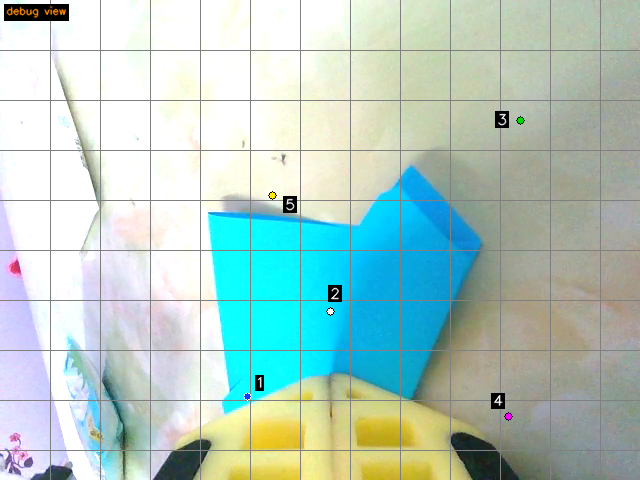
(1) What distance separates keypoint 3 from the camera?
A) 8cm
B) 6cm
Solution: B
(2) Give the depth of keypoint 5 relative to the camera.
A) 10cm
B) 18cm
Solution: A
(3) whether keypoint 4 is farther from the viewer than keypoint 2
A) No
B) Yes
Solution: A
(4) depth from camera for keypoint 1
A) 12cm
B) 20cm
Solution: A
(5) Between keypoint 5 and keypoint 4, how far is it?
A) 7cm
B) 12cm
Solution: A
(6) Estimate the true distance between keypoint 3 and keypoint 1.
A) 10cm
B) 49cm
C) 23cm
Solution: A
